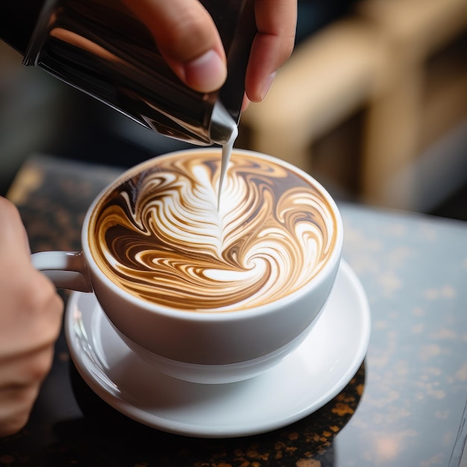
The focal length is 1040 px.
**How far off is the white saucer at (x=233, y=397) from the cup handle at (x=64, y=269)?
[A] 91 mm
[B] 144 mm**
A

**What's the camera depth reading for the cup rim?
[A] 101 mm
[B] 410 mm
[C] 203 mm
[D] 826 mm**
B

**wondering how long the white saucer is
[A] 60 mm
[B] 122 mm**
B

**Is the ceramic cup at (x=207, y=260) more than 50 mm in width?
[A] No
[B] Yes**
B

